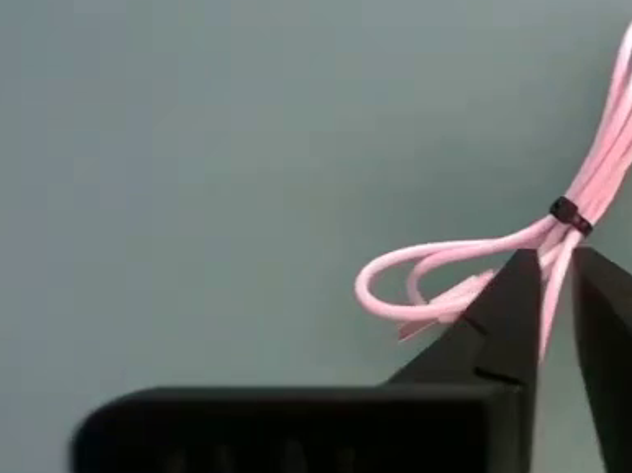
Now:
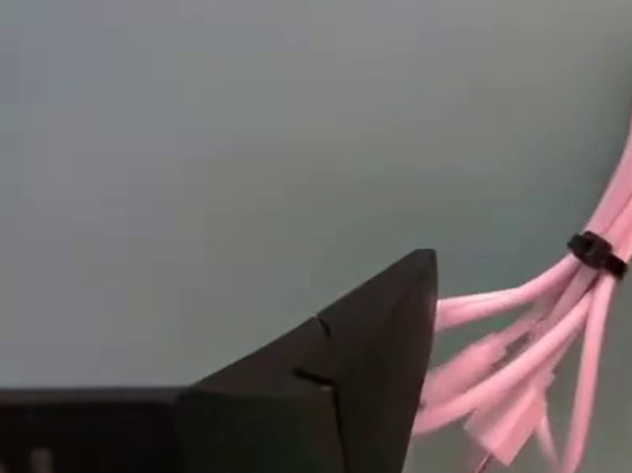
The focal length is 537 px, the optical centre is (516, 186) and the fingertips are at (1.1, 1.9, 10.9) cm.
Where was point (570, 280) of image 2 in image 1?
[547, 233]
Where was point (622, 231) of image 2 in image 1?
[588, 200]
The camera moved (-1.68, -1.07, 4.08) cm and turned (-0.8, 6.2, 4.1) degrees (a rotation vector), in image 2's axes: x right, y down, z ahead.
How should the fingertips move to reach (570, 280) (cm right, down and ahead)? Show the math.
In image 1: (547, 233)
Lens distortion: small
Without the rotation = (547, 233) rotated by (0.8, -6.2, -4.1) degrees = (492, 225)
Disparity in x = 492 - 570 = -78 px
Pixels from centre = 492 - 516 = -24 px
Depth = (focal length * move right - pixels from centre * move ahead) / disparity = (537 * (-1.68) - (-24) * 4.08) / (-78) = (-902.16 - (-97.92)) / (-78) = -804.24 / (-78) = 10.3 cm
Right of the camera = (x - centre x) * depth / focal length = (570 - 516) * 10.3 / 537 = 1.0 cm
Down from the camera = (y - centre y) * depth / focal length = (280 - 186) * 10.3 / 537 = 1.8 cm
From the fingertips = (right, down, depth) - fingertips = (1.0, 1.8, 10.3) - (1.1, 1.9, 10.9) = (-0.1, -0.1, -0.6) cm
Between the fingers? yes
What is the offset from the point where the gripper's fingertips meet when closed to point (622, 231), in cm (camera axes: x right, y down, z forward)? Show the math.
In image 1: (588, 200)
Lens distortion: small
Without the rotation = (588, 200) rotated by (0.8, -6.2, -4.1) degrees = (530, 189)
Disparity in x = 530 - 622 = -92 px
Pixels from centre = 530 - 516 = 14 px
Depth = (focal length * move right - pixels from centre * move ahead) / disparity = (537 * (-1.68) - 14 * 4.08) / (-92) = (-902.16 - 57.12) / (-92) = -959.28 / (-92) = 10.4 cm
Right of the camera = (x - centre x) * depth / focal length = (622 - 516) * 10.4 / 537 = 2.1 cm
Down from the camera = (y - centre y) * depth / focal length = (231 - 186) * 10.4 / 537 = 0.9 cm
From the fingertips = (right, down, depth) - fingertips = (2.1, 0.9, 10.4) - (1.1, 1.9, 10.9) = (1.0, -1.0, -0.5) cm
Between the fingers? maybe
